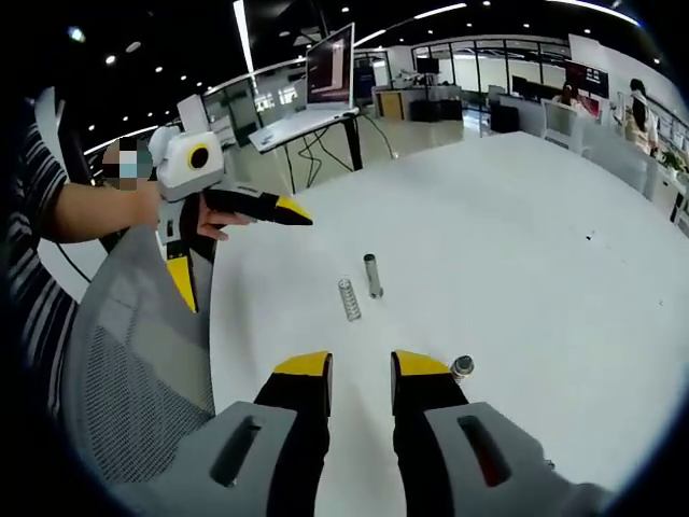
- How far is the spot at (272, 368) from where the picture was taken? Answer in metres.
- Depth: 0.210 metres.
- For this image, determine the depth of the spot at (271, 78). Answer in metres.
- Looks like 3.795 metres.
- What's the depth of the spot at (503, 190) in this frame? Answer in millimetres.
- About 371 millimetres.
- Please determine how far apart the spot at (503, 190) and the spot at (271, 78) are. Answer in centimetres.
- Roughly 562.2 centimetres.
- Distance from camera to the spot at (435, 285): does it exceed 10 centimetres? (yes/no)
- yes
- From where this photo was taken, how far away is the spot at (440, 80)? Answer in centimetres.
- 383.8 centimetres, roughly.
